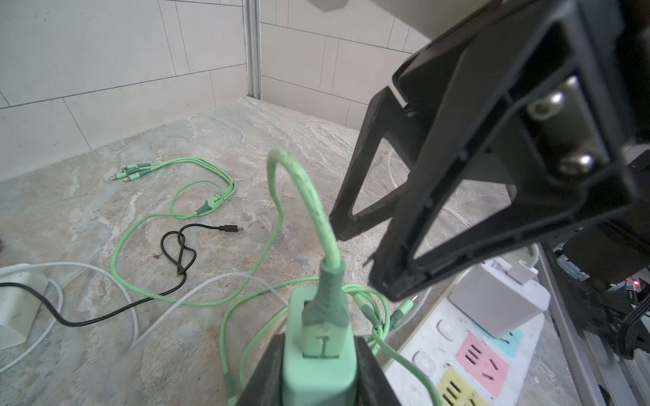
### Find the distance between pixel column 425, row 202 and the camera. In inches, please.
2.9 inches.

### Say which is nearer to the lens: pixel column 322, row 111 or pixel column 516, row 12.
Pixel column 516, row 12.

### At what distance from the camera does pixel column 285, row 294 appear (inches)?
9.7 inches.

### Which is further into the scene, pixel column 166, row 164 or pixel column 499, row 362?
Pixel column 166, row 164.

### Distance from pixel column 285, row 294 to pixel column 166, row 164 (inches)?
12.1 inches.

